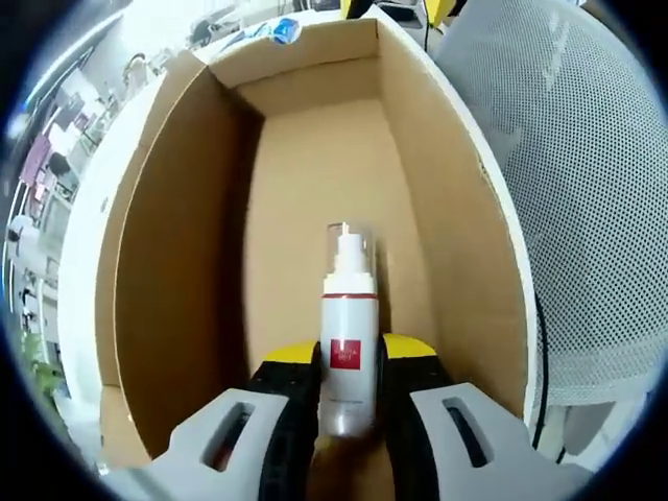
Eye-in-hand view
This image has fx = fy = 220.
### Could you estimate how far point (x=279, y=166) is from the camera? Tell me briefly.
6.7 inches or so.

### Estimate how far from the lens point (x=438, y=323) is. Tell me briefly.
Roughly 4.7 inches.

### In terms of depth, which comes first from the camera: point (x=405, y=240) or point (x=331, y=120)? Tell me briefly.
That's point (x=405, y=240).

